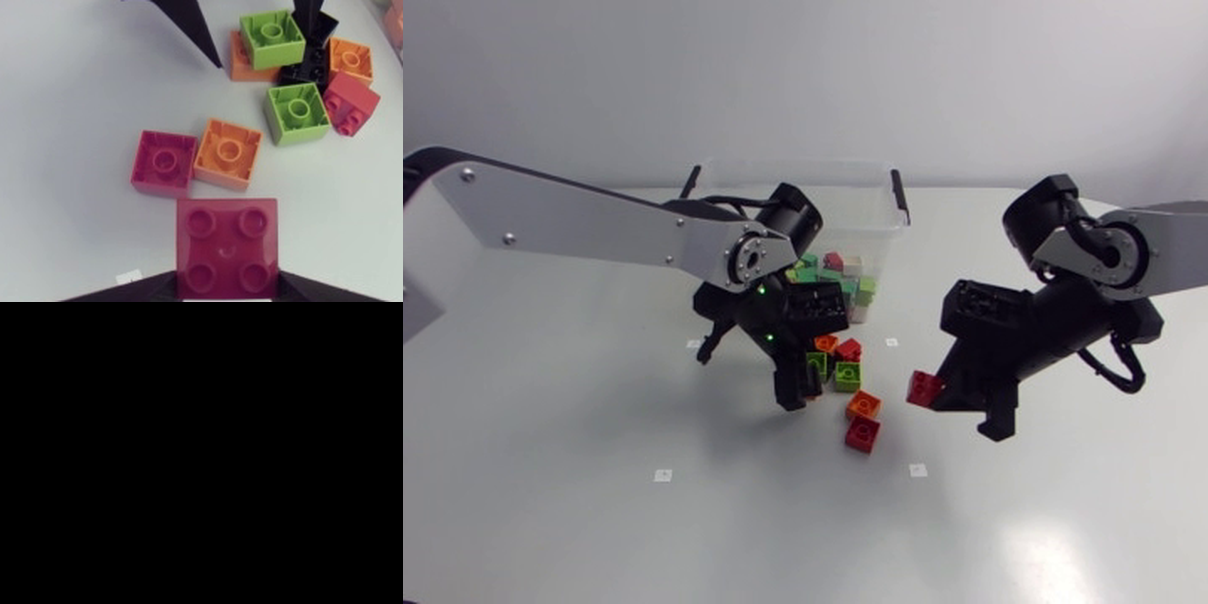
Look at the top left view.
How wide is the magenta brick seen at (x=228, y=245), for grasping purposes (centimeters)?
3.0 cm
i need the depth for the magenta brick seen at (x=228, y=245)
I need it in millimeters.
98 mm
